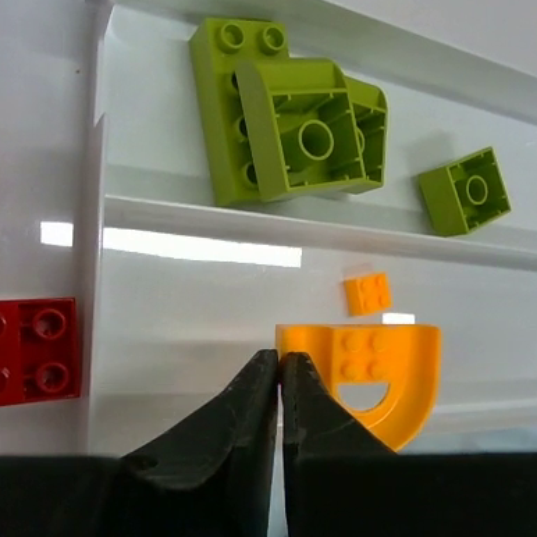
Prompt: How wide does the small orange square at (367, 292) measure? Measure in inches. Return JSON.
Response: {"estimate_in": 0.7}

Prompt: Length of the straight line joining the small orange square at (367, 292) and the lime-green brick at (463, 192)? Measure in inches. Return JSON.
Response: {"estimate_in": 2.5}

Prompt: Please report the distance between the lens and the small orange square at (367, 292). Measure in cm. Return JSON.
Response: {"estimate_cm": 23.2}

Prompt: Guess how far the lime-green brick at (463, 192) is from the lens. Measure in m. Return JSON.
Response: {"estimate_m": 0.244}

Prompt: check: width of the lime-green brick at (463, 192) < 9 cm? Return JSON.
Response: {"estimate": true}

